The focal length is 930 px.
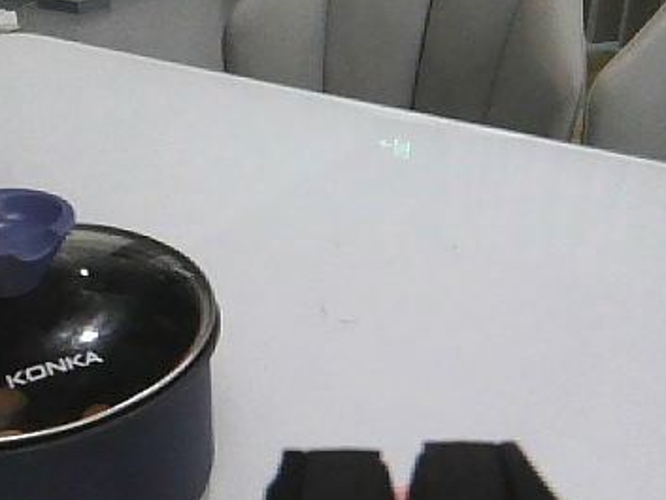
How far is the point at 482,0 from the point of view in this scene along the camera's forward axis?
3.854ft

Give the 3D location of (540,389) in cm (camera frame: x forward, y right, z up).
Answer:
(52.5, 11.9, -8.0)

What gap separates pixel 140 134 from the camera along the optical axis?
0.871 metres

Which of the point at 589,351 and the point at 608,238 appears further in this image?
the point at 608,238

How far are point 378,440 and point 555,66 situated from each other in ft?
2.303

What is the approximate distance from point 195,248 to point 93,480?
1.056 feet

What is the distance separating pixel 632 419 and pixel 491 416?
0.255 feet

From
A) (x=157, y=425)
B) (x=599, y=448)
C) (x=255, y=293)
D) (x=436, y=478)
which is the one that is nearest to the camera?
(x=436, y=478)

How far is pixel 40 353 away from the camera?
382 mm

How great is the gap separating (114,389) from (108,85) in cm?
68.3

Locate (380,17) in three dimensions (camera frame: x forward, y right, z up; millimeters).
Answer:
(1244, 63, 309)

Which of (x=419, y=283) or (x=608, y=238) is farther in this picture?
(x=608, y=238)

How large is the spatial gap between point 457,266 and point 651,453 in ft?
0.709

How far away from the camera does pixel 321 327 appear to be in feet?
1.899

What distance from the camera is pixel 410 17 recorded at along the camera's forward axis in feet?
4.068

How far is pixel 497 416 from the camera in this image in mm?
502

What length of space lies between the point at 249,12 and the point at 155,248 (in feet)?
2.632

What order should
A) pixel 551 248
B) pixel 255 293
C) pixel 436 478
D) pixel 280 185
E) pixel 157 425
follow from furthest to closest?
pixel 280 185
pixel 551 248
pixel 255 293
pixel 157 425
pixel 436 478

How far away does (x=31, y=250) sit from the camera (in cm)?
38.8

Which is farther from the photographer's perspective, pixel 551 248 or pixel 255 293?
pixel 551 248

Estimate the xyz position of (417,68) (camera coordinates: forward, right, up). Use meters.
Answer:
(1.254, 0.115, 0.245)

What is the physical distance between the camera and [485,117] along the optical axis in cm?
118.1

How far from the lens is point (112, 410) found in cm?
36.2
